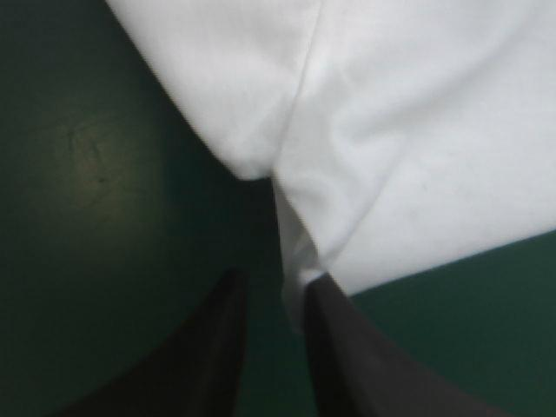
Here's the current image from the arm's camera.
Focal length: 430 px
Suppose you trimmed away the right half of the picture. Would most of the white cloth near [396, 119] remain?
no

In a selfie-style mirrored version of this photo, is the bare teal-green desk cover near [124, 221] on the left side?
no

